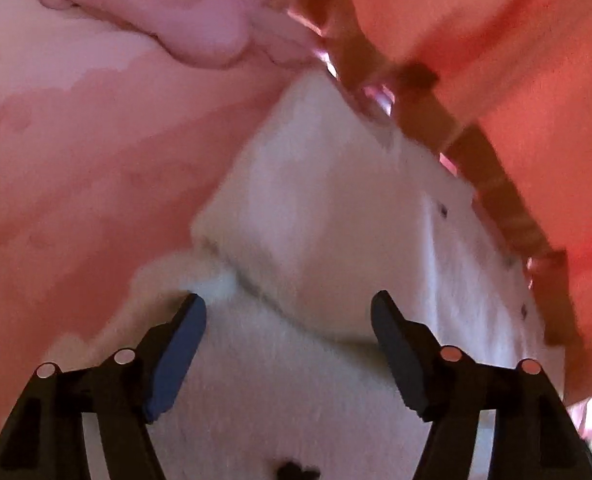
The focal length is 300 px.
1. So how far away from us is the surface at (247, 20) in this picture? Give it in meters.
0.186 m
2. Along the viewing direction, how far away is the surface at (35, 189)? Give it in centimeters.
9.4 cm
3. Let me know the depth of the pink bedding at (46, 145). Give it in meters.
0.103 m
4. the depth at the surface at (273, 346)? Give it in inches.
5.1 in
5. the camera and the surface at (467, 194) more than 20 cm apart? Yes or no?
Yes
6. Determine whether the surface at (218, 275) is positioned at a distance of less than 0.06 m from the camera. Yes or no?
No
